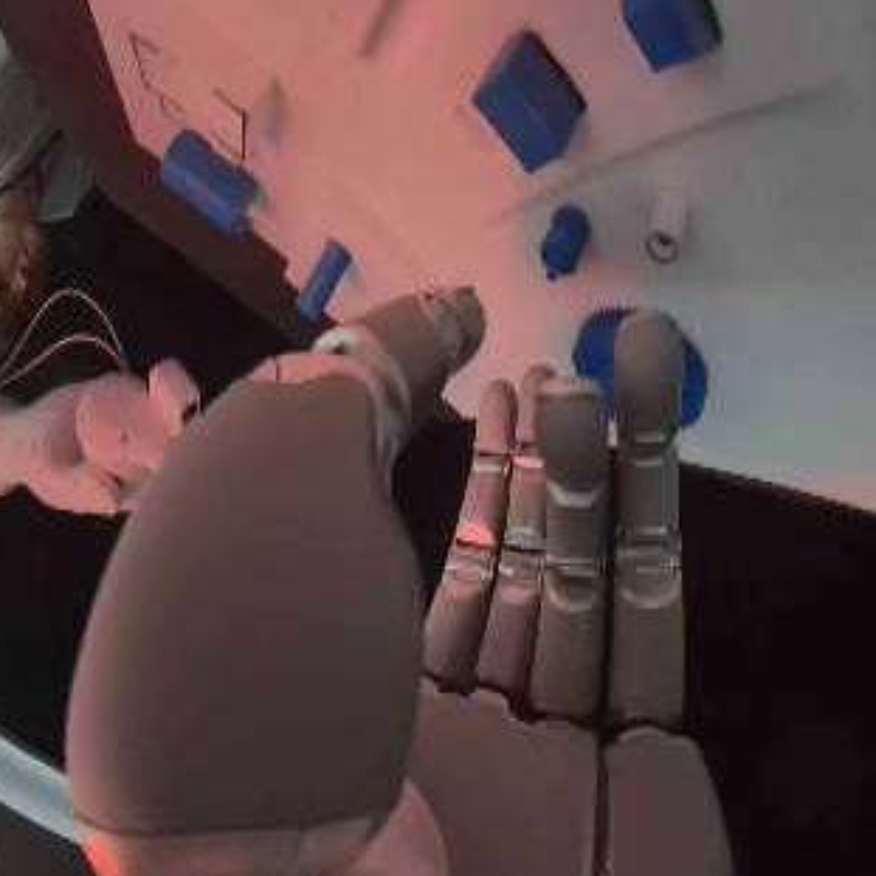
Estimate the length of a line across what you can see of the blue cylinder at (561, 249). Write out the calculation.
True size ≈ 2.2 cm
Edge pixels: (551, 278), (576, 210)
Apparent size = sqrt((576 - 551)^2 + (278 - 210)^2) = 72 px
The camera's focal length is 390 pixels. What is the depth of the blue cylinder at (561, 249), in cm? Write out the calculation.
Distance from the camera = focal length * true size / apparent size = 390 * 2.2 / 72 = 11.9 cm
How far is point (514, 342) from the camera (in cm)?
20.9
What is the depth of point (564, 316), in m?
0.164
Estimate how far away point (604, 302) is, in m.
0.140
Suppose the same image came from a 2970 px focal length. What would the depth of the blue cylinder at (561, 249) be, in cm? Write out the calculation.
Distance from the camera = focal length * true size / apparent size = 2970 * 2.2 / 72 = 90.8 cm
